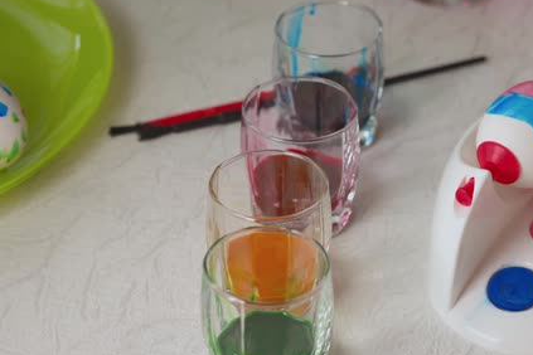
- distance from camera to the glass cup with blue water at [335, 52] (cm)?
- 67.7 cm
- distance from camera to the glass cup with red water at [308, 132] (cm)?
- 63.6 cm
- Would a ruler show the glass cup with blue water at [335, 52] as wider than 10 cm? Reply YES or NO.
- NO
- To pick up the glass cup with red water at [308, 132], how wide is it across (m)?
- 0.052 m
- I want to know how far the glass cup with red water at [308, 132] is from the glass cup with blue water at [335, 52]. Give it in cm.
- 6.0 cm
